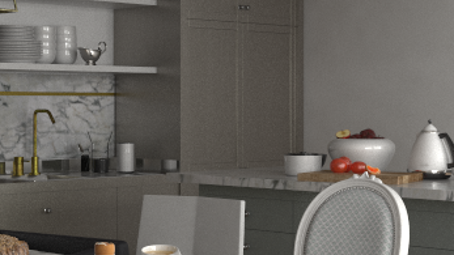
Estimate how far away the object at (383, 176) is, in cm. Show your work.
Endpoints: (296, 176), (422, 178)
Actual span ≈ 48.8 cm
Span in pixels = sqrt((422 - 296)^2 + (178 - 176)^2) = 126 px
Focal length ≈ 1160 px
Distance from the camera = focal length * actual span / span in pixels = 1160 * 48.8 / 126 = 449.3 cm
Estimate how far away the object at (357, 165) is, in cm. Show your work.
Endpoints: (329, 166), (379, 168)
Actual span ≈ 19.3 cm
Span in pixels = sqrt((379 - 329)^2 + (168 - 166)^2) = 50 px
Distance from the camera = focal length * actual span / span in pixels = 1160 * 19.3 / 50 = 447.8 cm
